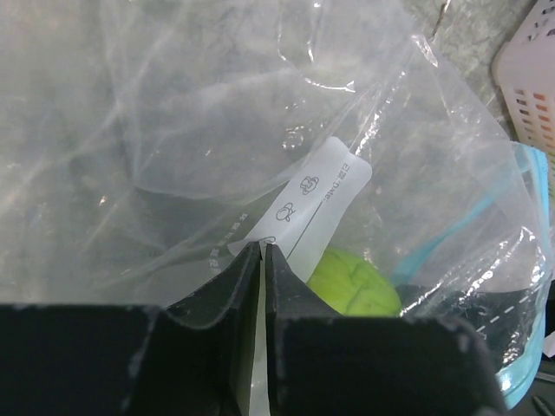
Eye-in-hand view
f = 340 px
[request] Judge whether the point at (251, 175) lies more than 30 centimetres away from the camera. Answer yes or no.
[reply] No.
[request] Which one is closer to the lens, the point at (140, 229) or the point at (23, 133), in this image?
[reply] The point at (23, 133).
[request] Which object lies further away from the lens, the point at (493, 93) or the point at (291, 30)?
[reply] The point at (493, 93).
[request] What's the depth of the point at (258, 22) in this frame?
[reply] About 13.9 centimetres.
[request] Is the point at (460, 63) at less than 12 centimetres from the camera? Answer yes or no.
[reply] No.
